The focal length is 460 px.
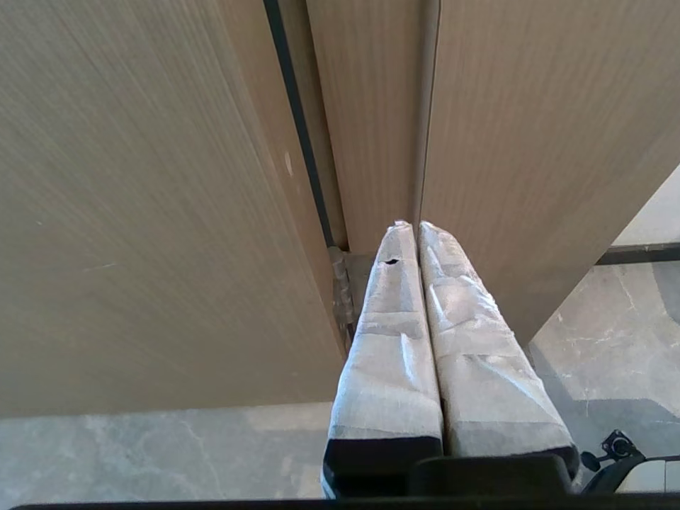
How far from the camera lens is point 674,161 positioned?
289 mm

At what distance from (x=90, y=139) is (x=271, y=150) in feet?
0.237

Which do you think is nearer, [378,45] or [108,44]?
[108,44]

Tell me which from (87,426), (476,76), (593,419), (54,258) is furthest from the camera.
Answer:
(87,426)

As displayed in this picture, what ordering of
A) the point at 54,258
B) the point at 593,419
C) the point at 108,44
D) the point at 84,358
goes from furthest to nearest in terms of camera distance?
1. the point at 593,419
2. the point at 84,358
3. the point at 54,258
4. the point at 108,44

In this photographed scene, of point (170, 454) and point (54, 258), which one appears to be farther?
point (170, 454)

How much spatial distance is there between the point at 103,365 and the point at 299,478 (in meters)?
0.308

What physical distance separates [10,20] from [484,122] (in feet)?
0.697

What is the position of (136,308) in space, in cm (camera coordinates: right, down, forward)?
(-14.9, 4.0, 35.2)

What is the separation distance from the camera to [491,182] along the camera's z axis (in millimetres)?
309

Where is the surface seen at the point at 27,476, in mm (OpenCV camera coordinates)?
(-448, 319, 694)

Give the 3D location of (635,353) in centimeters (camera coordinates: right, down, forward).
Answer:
(45.5, 15.2, 67.3)

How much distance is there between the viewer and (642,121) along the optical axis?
0.257 meters

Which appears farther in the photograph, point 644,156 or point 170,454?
point 170,454

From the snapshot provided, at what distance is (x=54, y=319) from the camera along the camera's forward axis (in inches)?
14.57

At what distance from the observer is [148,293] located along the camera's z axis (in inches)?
12.94

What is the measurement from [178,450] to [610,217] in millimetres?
635

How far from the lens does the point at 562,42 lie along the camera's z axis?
8.29 inches

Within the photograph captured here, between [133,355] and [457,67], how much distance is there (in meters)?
0.391

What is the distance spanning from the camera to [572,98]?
24.2 centimetres

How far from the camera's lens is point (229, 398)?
64.0cm

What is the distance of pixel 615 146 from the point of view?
0.276 meters

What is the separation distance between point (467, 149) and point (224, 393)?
18.58 inches
